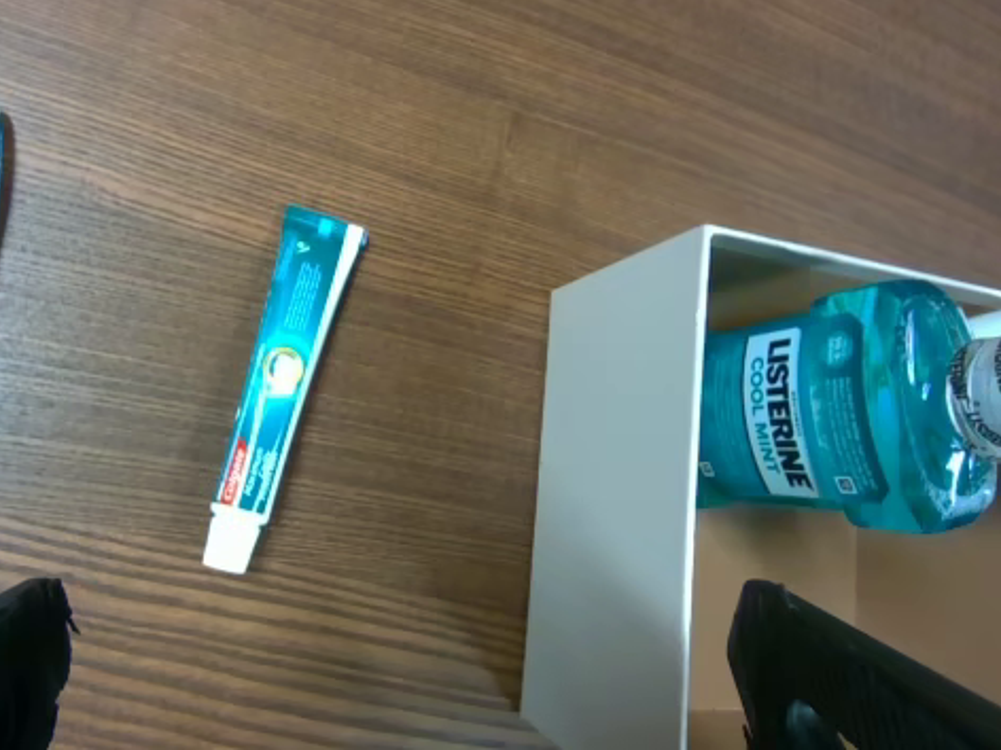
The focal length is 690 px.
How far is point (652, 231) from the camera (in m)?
0.333
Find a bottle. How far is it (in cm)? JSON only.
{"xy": [866, 412], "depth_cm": 19.8}
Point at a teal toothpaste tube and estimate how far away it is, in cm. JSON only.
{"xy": [321, 240], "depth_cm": 27.7}
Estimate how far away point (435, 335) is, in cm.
29.5
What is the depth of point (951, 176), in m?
0.398
